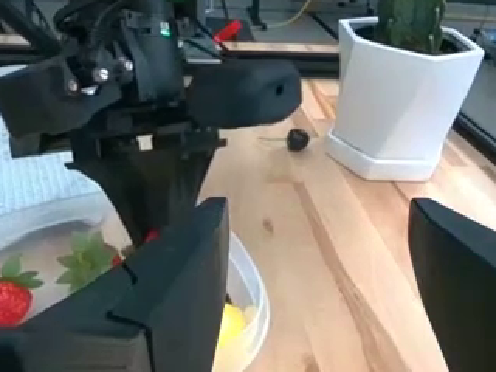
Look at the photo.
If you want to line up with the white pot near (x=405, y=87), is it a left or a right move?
right
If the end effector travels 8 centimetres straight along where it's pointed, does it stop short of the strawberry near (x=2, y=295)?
yes
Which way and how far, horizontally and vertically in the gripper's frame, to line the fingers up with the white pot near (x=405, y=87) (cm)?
9.5 centimetres right; 6.4 centimetres down
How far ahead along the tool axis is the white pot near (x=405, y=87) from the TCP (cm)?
33.3 centimetres
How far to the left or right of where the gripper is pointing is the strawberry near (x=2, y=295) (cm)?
17.0 centimetres left
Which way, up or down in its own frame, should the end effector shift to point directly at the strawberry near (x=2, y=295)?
down
